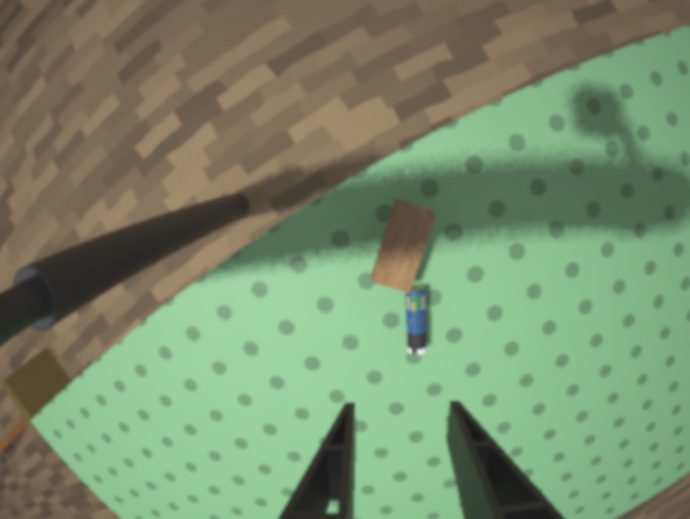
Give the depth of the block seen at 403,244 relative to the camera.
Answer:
37.0 centimetres
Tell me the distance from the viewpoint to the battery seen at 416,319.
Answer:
40.0 centimetres
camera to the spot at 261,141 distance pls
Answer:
125.5 centimetres
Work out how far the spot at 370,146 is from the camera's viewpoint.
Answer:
124.0 centimetres
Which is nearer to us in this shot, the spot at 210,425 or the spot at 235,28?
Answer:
the spot at 210,425
